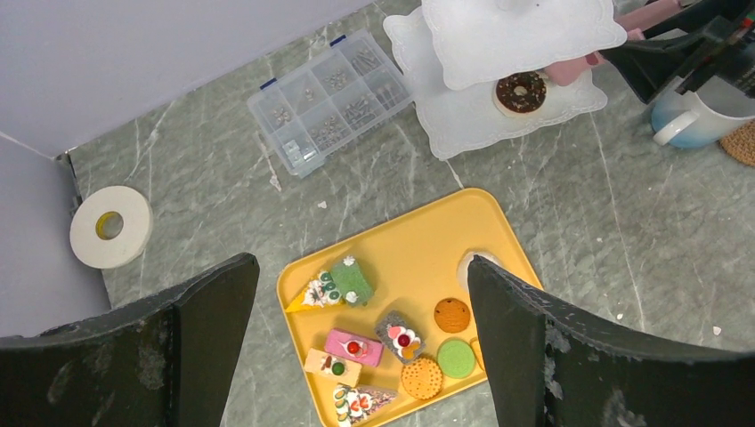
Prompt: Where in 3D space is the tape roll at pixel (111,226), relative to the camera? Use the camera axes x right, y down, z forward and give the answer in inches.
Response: (-15.1, 0.6, 21.7)

